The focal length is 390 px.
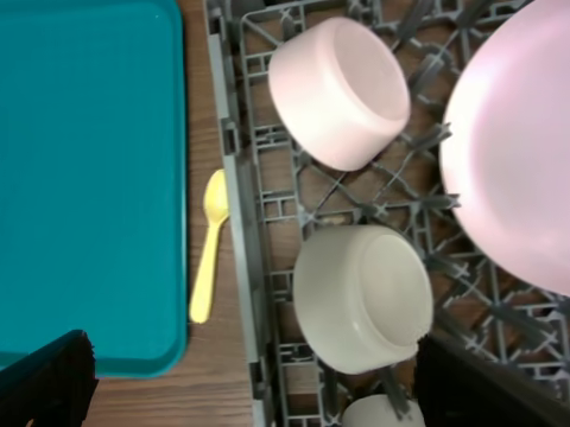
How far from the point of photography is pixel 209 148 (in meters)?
0.40

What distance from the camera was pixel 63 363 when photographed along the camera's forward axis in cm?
7.7

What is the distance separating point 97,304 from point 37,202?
0.441 feet

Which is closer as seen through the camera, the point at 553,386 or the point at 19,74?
the point at 553,386

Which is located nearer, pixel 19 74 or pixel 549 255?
pixel 549 255

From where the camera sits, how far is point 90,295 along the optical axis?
40.5 centimetres

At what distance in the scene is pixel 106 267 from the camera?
0.40 m

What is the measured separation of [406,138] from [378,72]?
3.79 inches

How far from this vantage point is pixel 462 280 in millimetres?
361

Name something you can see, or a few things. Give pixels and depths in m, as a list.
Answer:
- pink plate [553, 141]: 0.269 m

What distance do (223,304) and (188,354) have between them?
0.219 ft

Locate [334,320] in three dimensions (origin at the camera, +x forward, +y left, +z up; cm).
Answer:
(26.6, -3.3, -7.3)

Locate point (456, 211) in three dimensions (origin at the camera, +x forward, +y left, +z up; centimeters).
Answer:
(29.7, -12.7, 0.1)

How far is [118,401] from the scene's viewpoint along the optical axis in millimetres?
406

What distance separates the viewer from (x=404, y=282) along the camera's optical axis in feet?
0.96

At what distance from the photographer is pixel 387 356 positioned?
0.27 meters

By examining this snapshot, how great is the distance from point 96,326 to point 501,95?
1.435 feet

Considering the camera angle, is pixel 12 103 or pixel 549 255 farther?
pixel 12 103
